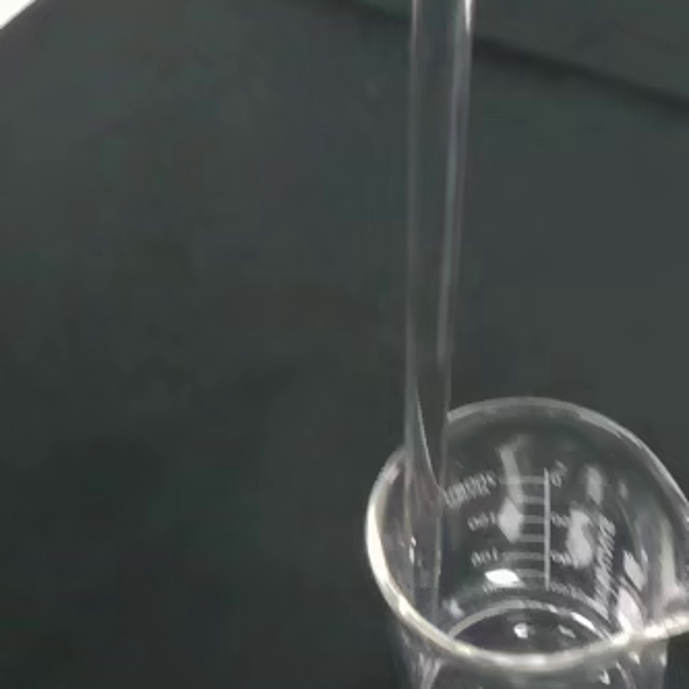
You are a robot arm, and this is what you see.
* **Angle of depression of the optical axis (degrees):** 48
